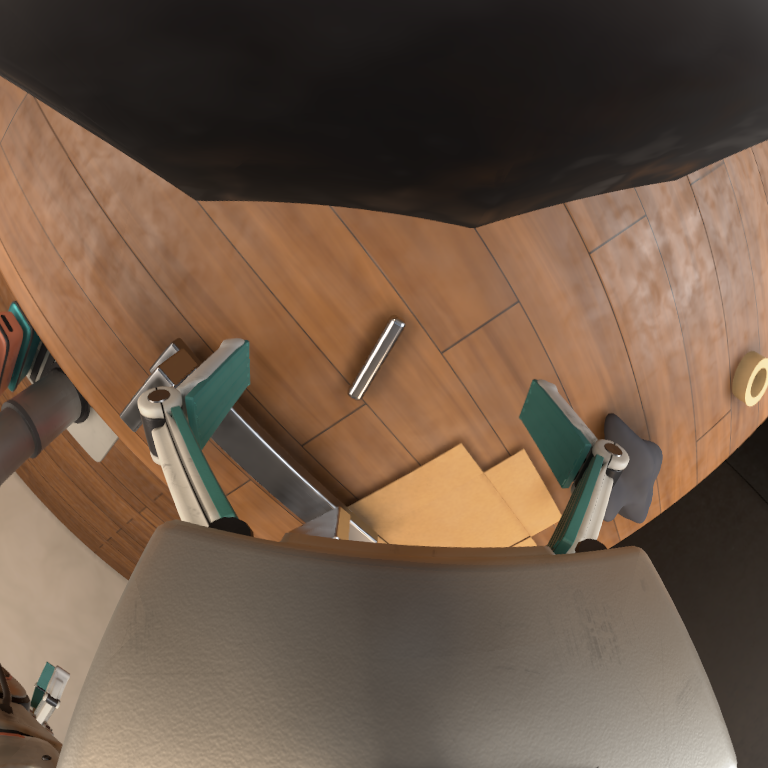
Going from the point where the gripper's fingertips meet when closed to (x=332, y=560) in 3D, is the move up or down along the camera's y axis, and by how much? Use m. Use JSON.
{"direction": "down", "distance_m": 0.029}

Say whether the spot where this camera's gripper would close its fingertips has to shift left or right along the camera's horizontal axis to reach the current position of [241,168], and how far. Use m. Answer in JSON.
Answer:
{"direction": "left", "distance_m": 0.043}

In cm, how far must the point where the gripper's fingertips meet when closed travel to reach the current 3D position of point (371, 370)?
18.1

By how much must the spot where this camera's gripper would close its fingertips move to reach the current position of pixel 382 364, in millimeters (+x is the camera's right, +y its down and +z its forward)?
(-6, -18, 181)

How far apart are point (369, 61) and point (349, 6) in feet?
0.04

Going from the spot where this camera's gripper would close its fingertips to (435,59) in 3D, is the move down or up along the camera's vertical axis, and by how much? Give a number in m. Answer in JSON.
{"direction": "up", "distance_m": 0.040}

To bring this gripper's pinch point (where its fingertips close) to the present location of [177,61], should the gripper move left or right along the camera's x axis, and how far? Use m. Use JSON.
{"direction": "left", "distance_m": 0.034}

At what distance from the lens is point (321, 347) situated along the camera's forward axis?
36.1 cm

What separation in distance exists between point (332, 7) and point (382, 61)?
12 millimetres

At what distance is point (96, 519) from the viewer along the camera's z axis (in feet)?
5.82

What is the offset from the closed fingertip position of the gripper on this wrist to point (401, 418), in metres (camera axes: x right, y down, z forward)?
(0.016, 0.041, 0.226)

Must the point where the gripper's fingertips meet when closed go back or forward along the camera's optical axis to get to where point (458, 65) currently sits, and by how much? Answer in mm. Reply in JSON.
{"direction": "back", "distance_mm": 141}

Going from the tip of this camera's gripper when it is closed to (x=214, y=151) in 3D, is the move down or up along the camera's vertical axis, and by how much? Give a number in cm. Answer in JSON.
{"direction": "up", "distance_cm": 5.4}

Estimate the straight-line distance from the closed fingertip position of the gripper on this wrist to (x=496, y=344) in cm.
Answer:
22.5

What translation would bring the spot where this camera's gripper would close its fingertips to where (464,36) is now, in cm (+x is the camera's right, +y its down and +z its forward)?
(0.5, -3.8, -14.7)

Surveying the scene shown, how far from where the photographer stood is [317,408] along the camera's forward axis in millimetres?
392

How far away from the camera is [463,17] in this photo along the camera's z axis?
0.072 ft

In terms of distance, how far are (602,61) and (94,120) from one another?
0.09m

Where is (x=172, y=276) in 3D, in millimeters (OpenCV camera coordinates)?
(-231, -117, 322)

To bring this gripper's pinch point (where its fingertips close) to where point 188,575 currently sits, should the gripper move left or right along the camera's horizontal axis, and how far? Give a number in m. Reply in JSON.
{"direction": "left", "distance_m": 0.032}
